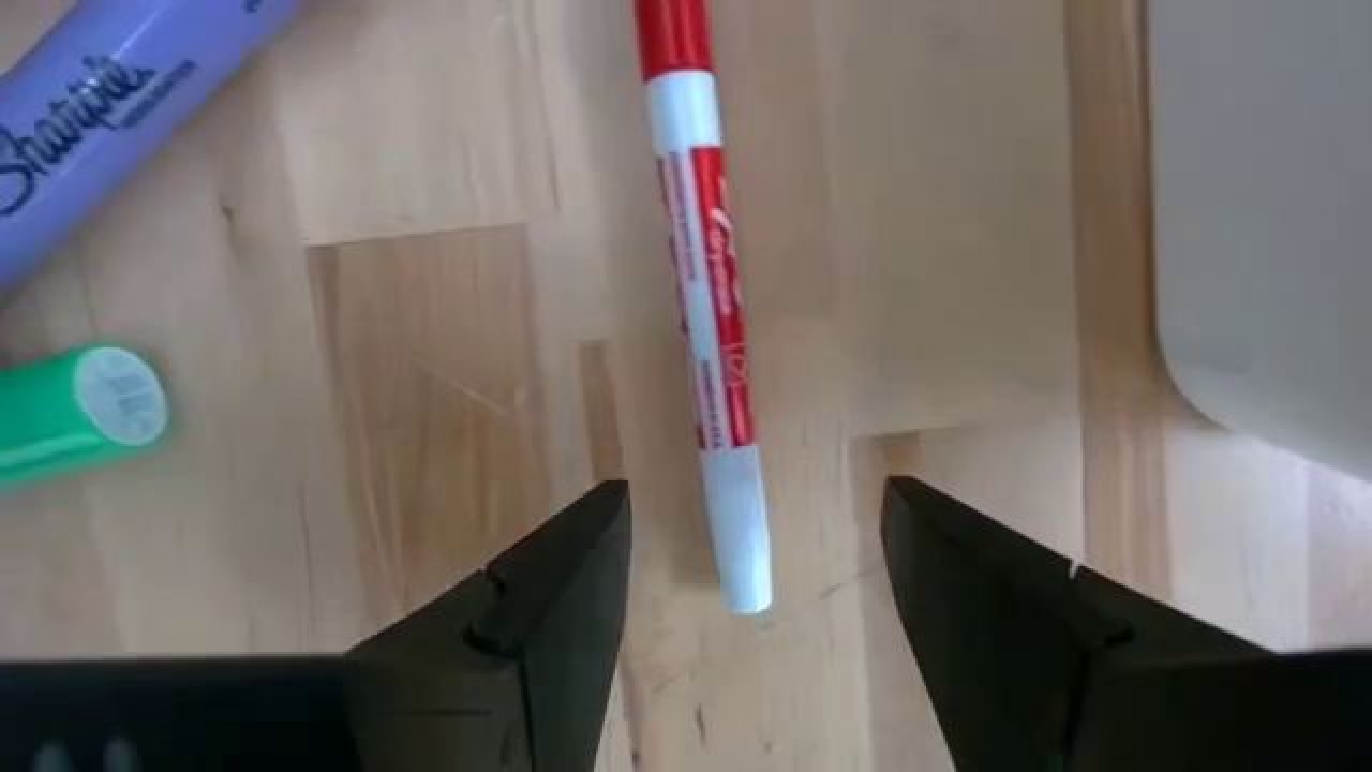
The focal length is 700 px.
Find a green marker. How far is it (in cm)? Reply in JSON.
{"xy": [78, 412], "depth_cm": 10.5}
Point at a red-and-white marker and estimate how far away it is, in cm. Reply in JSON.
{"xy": [702, 279], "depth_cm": 11.3}
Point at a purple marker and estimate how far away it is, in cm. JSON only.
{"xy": [118, 97], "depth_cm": 10.0}
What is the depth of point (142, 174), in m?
0.114
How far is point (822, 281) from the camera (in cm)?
12.3
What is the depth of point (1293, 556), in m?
0.135
